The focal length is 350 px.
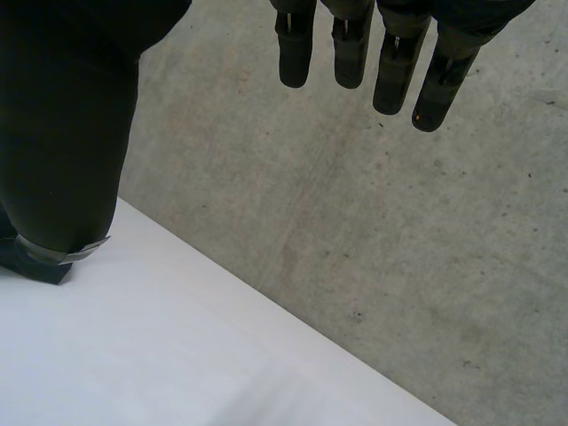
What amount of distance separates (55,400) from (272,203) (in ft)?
1.674

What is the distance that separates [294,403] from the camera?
472 millimetres

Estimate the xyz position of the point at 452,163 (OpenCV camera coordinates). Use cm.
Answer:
(30.7, -8.3, 62.4)

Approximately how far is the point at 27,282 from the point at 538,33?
867 millimetres

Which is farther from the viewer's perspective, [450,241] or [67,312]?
[450,241]

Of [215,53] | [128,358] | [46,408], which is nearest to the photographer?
[46,408]

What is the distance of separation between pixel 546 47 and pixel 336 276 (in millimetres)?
533

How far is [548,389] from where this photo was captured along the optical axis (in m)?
0.571

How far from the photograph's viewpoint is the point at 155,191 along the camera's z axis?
2.880 ft

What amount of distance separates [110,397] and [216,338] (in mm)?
192

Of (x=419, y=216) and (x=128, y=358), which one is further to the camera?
(x=419, y=216)

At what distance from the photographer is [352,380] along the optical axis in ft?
1.967

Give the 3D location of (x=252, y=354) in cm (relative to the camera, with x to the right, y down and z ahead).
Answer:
(-4.4, 22.2, 53.5)

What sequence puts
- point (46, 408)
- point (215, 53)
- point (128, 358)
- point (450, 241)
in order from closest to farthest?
1. point (46, 408)
2. point (128, 358)
3. point (450, 241)
4. point (215, 53)

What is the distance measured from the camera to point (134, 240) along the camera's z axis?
2.401ft

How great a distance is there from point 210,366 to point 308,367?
0.590ft

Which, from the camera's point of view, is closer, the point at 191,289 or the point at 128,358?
the point at 128,358

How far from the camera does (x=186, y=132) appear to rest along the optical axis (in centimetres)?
84.1

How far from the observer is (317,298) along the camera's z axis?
0.719 m

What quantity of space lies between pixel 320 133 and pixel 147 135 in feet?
1.495

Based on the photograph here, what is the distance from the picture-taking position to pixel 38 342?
1.251 ft

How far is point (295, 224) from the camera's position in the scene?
29.05 inches

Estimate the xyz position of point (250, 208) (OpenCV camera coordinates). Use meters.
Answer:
(-0.067, -0.004, 0.778)
